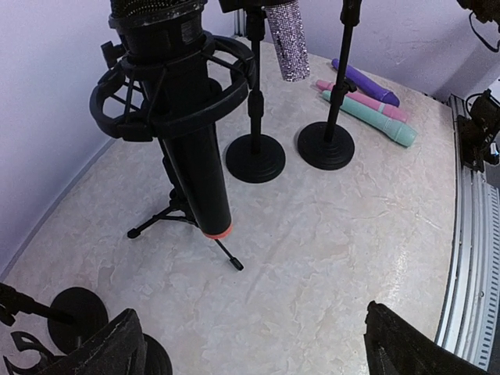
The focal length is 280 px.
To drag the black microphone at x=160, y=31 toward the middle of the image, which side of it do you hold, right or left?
right
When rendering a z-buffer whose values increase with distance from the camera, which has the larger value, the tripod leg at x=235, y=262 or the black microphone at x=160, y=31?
the tripod leg
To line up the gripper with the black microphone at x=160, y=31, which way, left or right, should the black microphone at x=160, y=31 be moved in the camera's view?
right
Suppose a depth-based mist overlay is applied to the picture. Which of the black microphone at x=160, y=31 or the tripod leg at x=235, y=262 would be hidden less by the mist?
the black microphone
